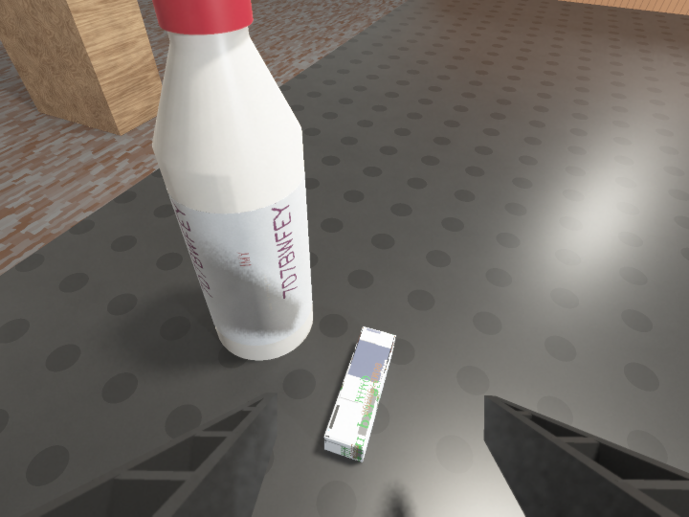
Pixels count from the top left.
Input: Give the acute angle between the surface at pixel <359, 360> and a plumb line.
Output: Roughly 90 deg.
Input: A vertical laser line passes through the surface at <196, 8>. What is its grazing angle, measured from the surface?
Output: Roughly 0 deg.
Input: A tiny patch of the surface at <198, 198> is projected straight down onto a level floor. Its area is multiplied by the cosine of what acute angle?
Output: Roughly 90 deg.
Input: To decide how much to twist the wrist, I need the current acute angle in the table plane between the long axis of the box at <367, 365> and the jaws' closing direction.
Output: Roughly 73 deg.
